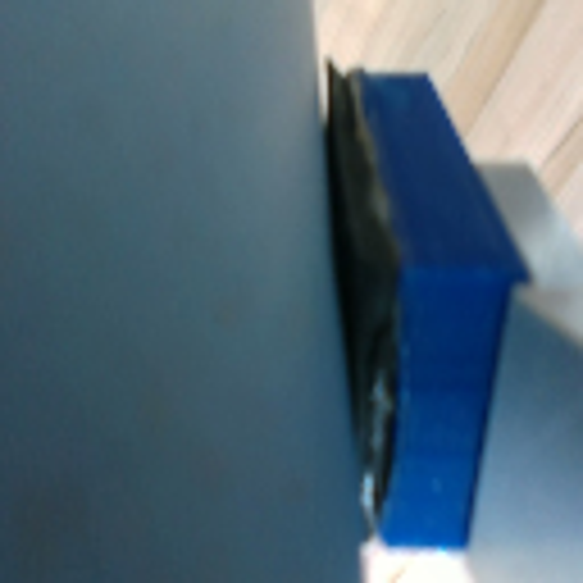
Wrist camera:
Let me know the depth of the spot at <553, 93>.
16.1 in
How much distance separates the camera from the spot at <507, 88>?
15.9 in
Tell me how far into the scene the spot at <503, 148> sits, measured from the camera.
16.7 in
